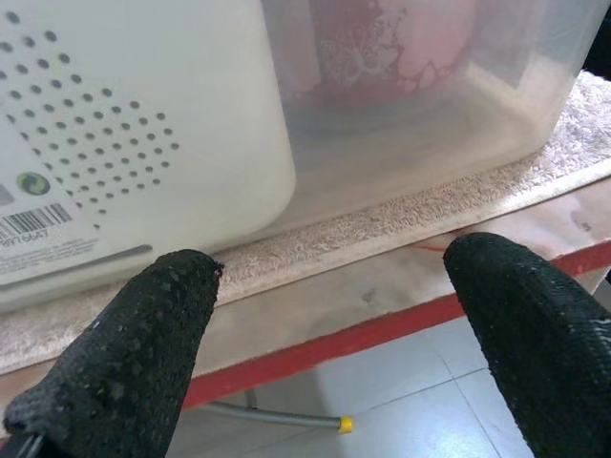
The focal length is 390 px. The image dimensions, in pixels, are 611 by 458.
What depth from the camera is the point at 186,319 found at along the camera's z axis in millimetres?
80

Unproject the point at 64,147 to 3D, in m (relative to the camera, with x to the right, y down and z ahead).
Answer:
(-0.054, -0.019, 0.087)

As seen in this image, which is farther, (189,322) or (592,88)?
(592,88)

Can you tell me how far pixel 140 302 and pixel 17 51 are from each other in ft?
0.169

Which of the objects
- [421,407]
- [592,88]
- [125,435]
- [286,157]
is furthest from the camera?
[421,407]

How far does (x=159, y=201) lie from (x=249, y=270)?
4.2cm

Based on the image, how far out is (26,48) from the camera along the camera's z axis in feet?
0.233

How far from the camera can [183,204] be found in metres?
0.104

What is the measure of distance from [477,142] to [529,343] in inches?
3.51

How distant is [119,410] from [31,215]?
6.4 cm

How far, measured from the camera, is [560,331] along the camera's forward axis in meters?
0.062

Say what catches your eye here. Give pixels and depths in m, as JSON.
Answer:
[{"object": "yellow-tipped metal rod", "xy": [285, 418], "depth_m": 0.723}, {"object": "towel", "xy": [381, 224], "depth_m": 0.135}]

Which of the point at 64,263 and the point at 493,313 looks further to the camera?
the point at 64,263

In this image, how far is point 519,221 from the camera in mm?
130

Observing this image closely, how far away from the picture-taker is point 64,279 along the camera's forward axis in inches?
4.59

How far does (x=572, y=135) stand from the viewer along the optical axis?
0.150 meters

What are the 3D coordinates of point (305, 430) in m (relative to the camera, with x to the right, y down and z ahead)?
(-0.003, 0.420, 0.810)

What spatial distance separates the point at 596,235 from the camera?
123 millimetres
